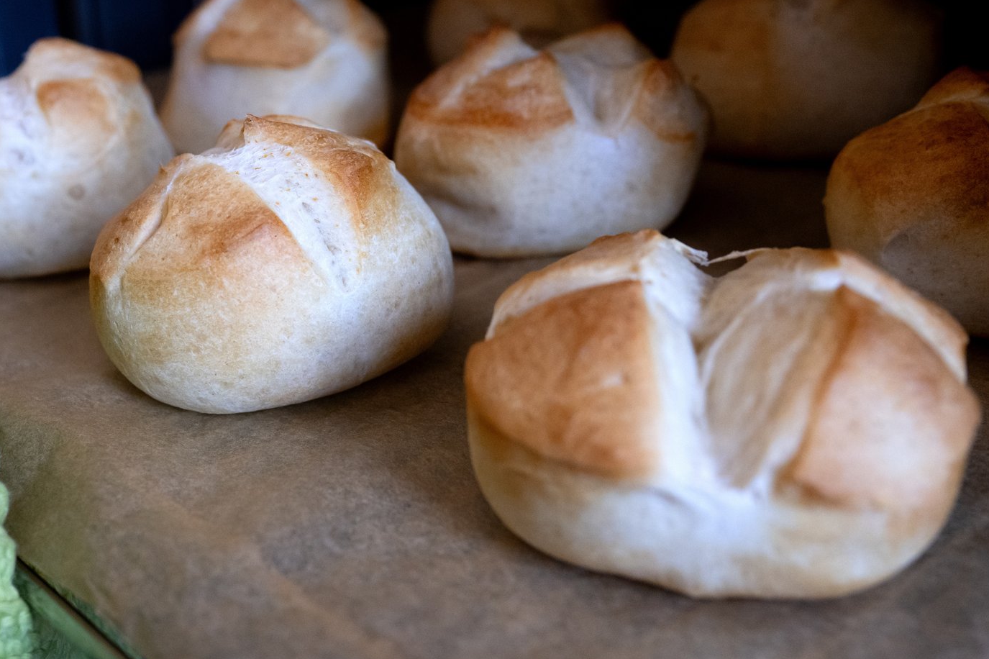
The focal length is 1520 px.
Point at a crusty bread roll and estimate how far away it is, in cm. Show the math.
Location: (723, 417)
Edges: (466, 395), (970, 439)
Size in pixels = √((970 - 466)² + (439 - 395)²) = 506 px
Physical size ≈ 9.1 cm
Distance = focal length · physical size / size in pixels = 1520 · 9.1 / 506 = 27.3 cm
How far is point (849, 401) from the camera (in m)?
0.263
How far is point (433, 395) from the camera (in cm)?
36.0
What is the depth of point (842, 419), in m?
0.262
